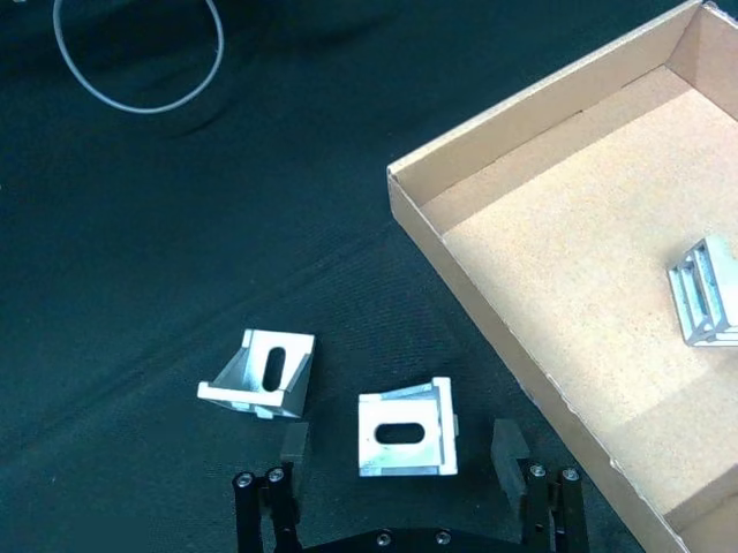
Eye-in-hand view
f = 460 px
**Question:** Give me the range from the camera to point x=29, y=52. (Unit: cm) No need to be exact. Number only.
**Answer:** 33

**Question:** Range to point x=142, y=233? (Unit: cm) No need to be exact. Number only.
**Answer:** 26

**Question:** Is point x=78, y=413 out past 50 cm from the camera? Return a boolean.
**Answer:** False

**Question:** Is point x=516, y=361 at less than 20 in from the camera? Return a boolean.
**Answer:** True

